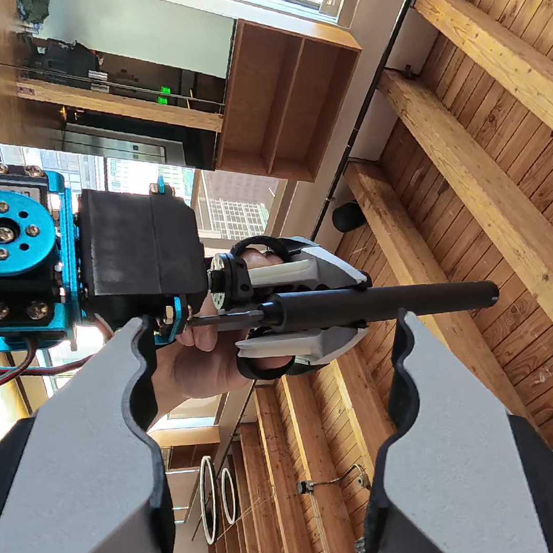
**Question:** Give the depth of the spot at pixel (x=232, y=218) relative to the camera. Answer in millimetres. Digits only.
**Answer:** 4313

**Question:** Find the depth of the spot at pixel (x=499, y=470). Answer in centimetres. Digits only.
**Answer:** 7

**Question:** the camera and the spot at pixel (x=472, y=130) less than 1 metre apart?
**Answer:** No.

